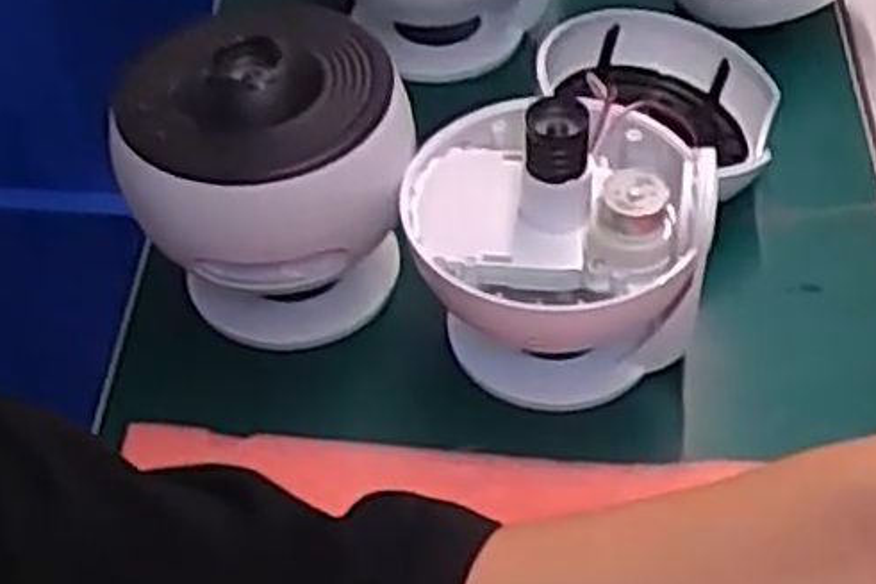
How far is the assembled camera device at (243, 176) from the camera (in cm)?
47.8
